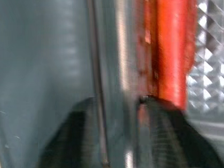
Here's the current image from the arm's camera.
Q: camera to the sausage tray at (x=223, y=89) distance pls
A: It's roughly 8.9 in from the lens.
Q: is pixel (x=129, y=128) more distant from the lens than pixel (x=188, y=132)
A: Yes
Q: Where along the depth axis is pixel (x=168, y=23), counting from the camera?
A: I'd estimate 3.9 in.
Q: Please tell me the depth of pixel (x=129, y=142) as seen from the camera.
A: It's roughly 3.7 in from the lens.
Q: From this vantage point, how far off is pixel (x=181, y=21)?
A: It's roughly 3.8 in from the lens.
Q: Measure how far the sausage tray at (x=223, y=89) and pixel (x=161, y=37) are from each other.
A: Roughly 6.3 in.
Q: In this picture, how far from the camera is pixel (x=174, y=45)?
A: About 3.9 in.
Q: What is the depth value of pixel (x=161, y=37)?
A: About 3.9 in.
